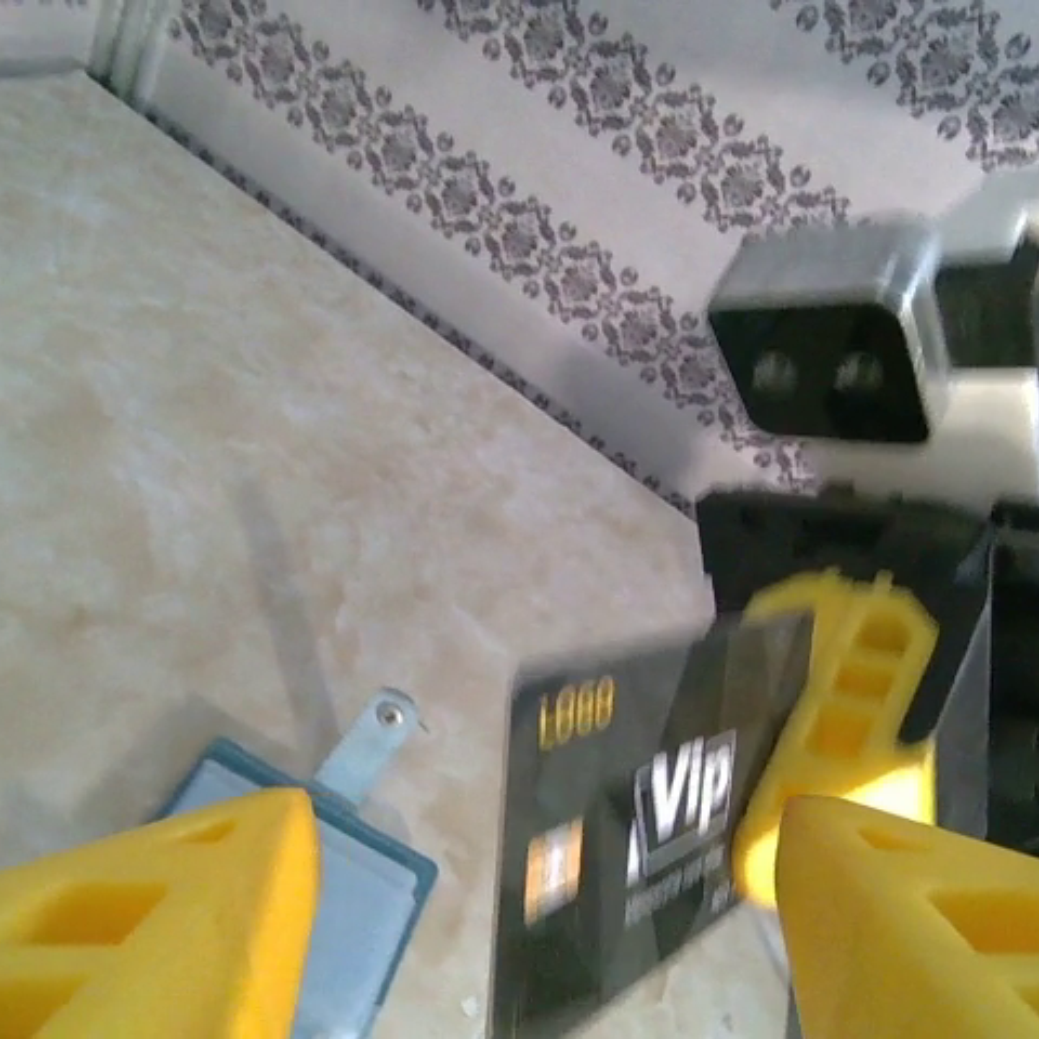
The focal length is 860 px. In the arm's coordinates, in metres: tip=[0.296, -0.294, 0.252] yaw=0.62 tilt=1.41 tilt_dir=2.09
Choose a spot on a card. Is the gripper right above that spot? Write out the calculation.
Card: pixel (641, 843)
Going straight down, the gripper lands at: (497, 885)
Offset right in the picture ≈ 0.027 m
Offset up in the picture ≈ 0.017 m
Picture right, in the arm's axes = (cos(yaw), sin(yaw)) = (cos(0.62), sin(0.62)) = (0.814, 0.581)
Picture up, in the arm's axes = (-sin(yaw), cos(yaw)) = (-0.581, 0.814)
Move = offset right × picture right + offset up × picture up = 0.027 × (0.814, 0.581) + 0.017 × (-0.581, 0.814) = (0.012, 0.030) m
Target = tip + move = (0.296, -0.294) + (0.012, 0.030) = (0.308, -0.264) m
Length of the move = √(0.012² + 0.030²) = 0.032 m
Lined up (within 0.02 m)? 0.032 ≥ 0.02, so no
